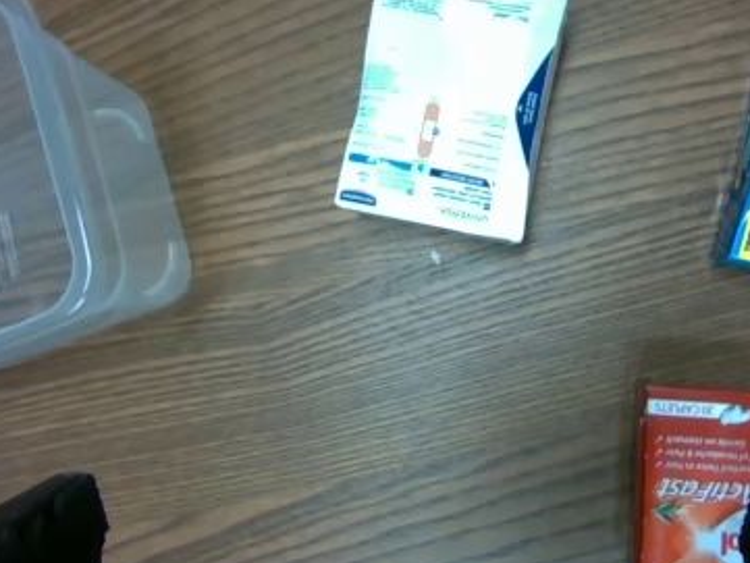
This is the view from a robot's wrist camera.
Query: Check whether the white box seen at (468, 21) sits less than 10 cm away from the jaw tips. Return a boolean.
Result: false
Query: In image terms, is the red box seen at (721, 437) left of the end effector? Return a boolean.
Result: false
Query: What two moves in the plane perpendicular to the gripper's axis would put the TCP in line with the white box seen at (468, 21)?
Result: 0.021 m to the right, 0.047 m up
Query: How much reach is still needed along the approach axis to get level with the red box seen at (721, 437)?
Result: approx. 0.140 m
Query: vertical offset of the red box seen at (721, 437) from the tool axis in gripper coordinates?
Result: 0.099 m down
